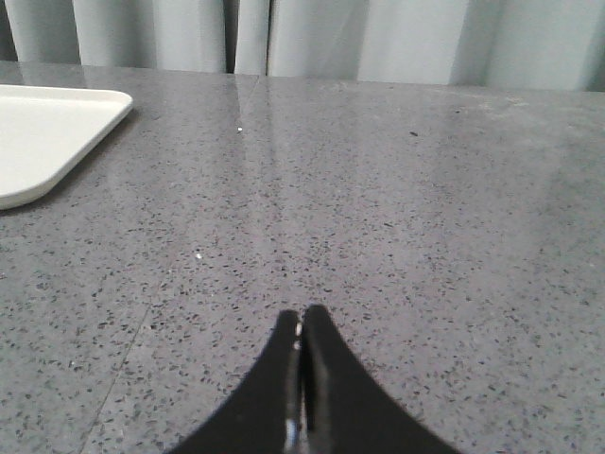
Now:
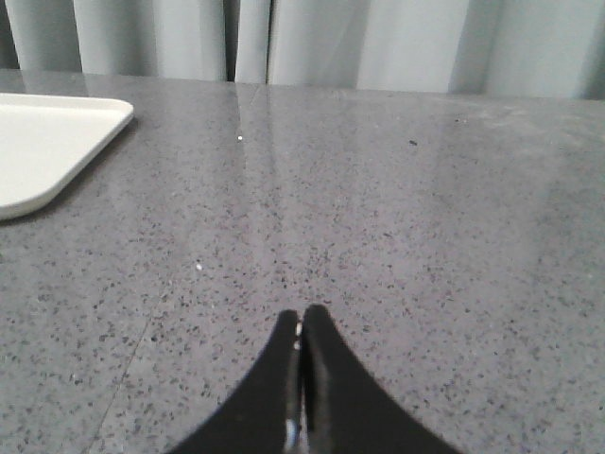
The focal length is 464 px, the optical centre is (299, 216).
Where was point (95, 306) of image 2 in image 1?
[93, 295]
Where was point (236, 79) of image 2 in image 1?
[236, 71]
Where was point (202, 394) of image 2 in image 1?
[202, 380]
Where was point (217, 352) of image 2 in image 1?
[217, 339]
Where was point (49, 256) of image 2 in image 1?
[48, 246]
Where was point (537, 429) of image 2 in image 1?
[538, 415]
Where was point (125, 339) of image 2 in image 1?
[124, 326]
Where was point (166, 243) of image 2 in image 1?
[166, 233]
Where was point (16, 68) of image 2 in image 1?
[14, 60]
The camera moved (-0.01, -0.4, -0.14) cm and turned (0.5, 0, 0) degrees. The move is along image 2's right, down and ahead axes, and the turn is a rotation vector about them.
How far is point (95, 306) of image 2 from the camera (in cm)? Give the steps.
Match in image 1: (93, 295)
Lens distortion: small
Without the rotation = (93, 295) rotated by (-0.5, 0, 0) degrees = (93, 299)
Shift in y = 299 - 306 = -7 px, too small to triangulate
Depth ~ 22.2 cm
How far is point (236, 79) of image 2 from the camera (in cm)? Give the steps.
Match in image 1: (236, 71)
Lens distortion: small
Without the rotation = (236, 71) rotated by (-0.5, 0, 0) degrees = (236, 75)
Shift in y = 75 - 79 = -4 px, too small to triangulate
Depth ~ 60.6 cm
